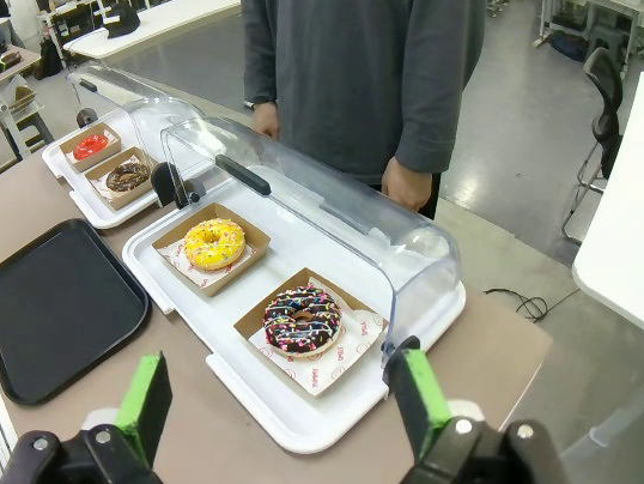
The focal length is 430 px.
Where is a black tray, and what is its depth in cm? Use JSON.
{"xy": [59, 306], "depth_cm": 63.5}
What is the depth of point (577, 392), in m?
1.11
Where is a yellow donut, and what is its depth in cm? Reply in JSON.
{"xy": [213, 242], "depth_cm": 63.9}
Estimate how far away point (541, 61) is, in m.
2.94
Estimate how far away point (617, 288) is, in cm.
47.4
